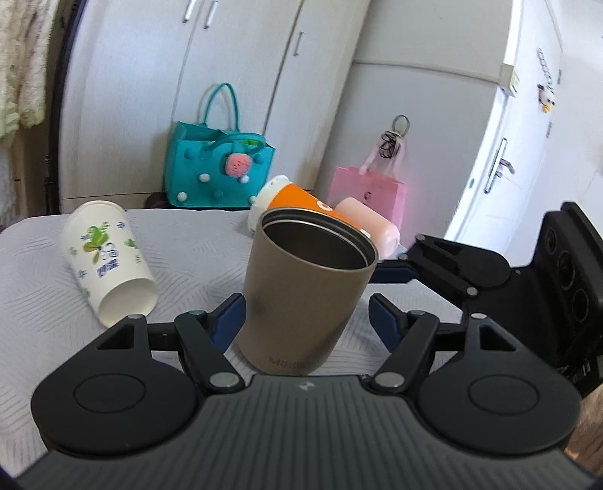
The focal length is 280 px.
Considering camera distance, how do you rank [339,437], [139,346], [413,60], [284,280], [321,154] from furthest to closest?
[321,154] > [413,60] > [284,280] > [139,346] > [339,437]

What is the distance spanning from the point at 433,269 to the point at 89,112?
2.718ft

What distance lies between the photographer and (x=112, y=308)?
0.498 ft

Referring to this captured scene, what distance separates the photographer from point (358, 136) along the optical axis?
108.9 centimetres

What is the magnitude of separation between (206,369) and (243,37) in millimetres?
931

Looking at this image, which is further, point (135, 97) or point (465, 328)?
point (135, 97)

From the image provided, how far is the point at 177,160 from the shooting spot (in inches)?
24.70

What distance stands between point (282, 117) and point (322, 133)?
9.44 inches

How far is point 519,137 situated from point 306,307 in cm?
118.1

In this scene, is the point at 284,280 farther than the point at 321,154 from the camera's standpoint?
No

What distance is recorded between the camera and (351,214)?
0.404 m

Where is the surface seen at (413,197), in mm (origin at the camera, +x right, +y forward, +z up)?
(369, 901, 118)

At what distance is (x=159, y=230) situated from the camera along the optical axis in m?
0.293

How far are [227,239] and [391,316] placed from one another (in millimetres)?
253

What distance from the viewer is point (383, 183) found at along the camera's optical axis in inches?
36.11

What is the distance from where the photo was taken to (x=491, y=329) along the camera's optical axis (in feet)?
0.252

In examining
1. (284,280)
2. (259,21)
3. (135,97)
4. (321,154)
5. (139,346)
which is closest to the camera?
(139,346)

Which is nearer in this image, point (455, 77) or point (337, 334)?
point (337, 334)

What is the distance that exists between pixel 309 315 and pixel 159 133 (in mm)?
788

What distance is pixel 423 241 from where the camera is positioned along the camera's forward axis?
0.203m

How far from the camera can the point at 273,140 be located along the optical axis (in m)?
1.003

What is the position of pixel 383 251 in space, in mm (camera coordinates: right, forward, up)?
(110, 383, -26)

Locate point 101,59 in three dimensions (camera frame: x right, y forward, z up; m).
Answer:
(-0.529, 0.483, 0.451)
